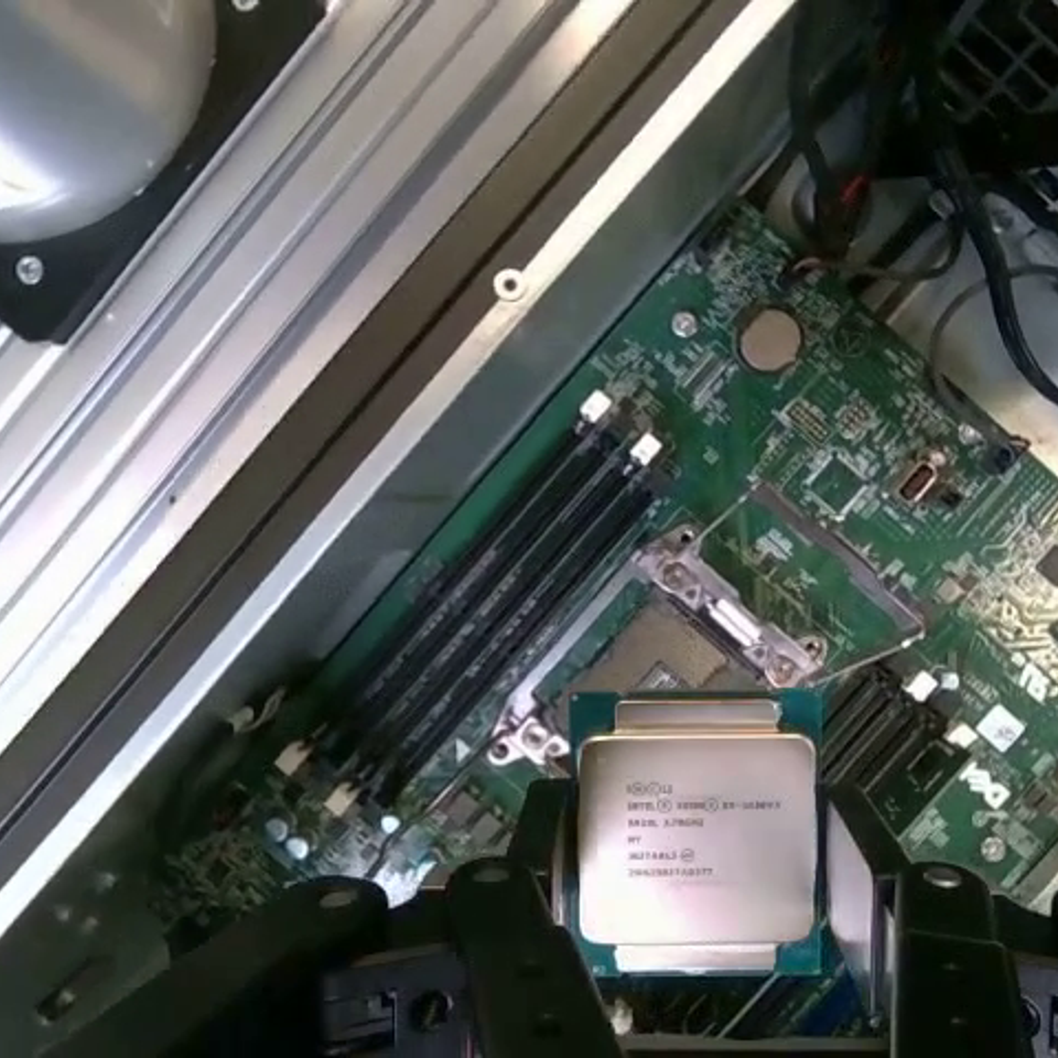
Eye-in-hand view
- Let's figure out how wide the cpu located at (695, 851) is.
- about 3.7 cm
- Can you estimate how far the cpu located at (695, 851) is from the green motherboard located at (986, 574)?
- about 19.4 cm
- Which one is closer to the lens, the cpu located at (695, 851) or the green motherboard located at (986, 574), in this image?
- the cpu
